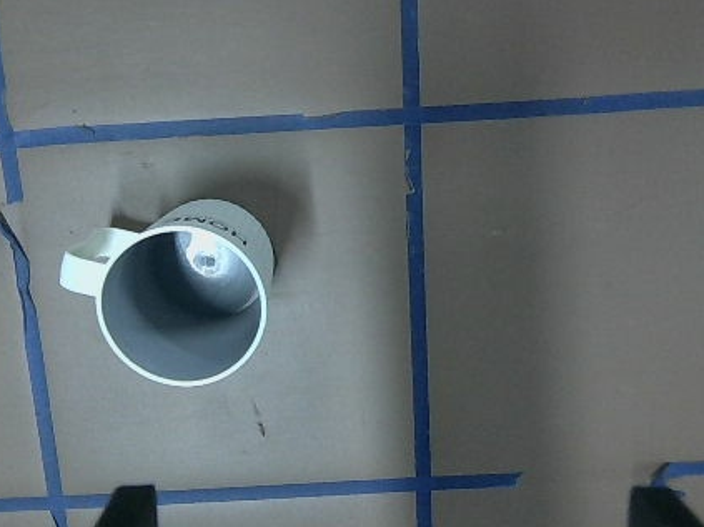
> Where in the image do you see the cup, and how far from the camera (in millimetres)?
(187, 308), 469 millimeters
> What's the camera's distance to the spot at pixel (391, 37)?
442 millimeters
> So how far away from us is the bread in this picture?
not in this picture
